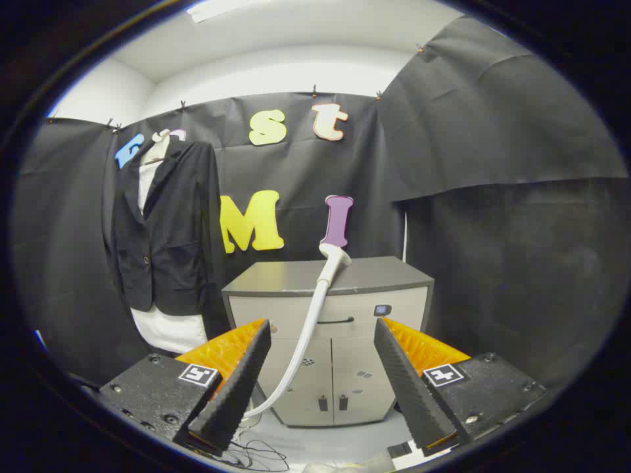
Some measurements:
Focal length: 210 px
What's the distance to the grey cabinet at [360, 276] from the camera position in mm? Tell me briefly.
548mm, roughly.

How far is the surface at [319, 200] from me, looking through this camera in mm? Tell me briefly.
Close to 1000mm.

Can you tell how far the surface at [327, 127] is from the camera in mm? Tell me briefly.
I'd say 958mm.

